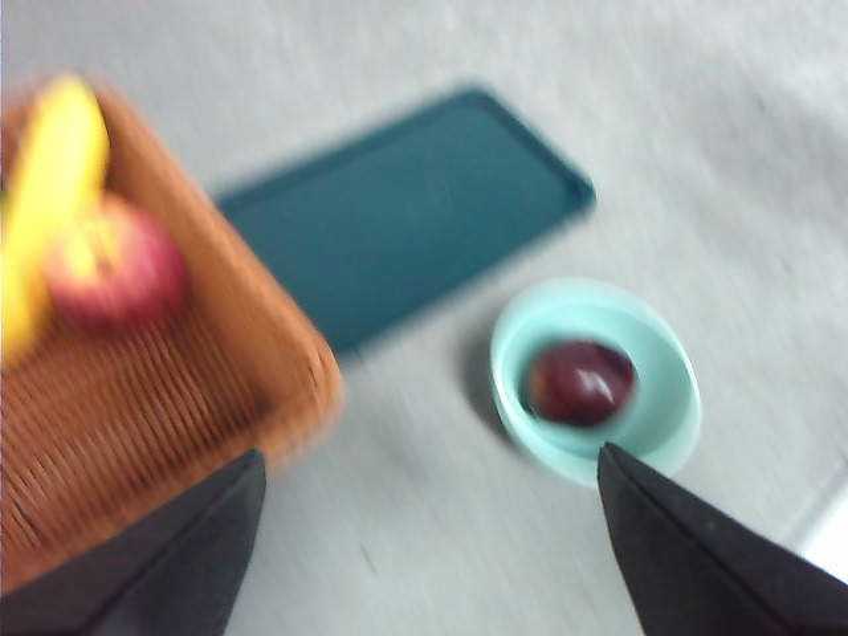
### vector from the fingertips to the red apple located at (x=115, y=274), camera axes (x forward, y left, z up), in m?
(0.186, 0.164, 0.052)

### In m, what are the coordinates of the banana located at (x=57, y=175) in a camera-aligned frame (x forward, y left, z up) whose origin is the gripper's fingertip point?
(0.222, 0.216, 0.111)

